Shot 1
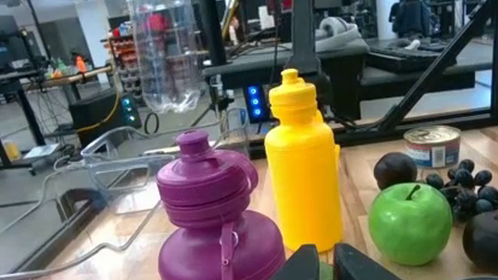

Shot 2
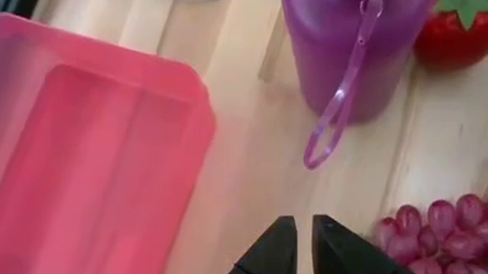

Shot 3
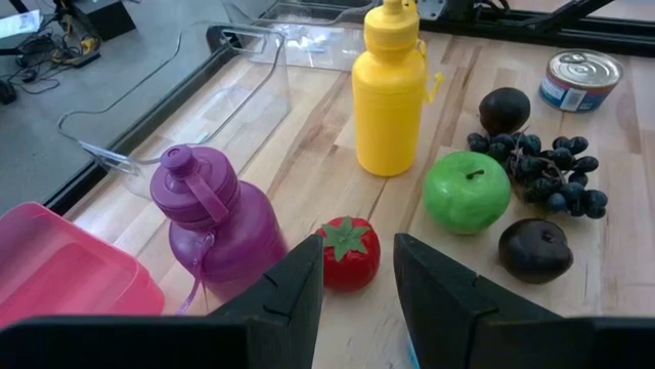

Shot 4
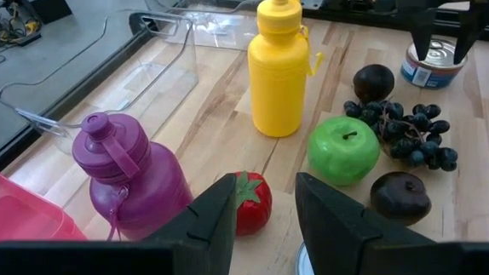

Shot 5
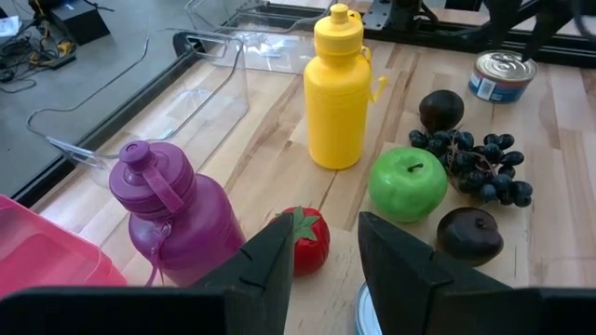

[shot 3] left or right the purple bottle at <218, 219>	left
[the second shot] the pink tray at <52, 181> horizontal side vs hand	left
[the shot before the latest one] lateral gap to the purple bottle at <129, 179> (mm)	left by 86
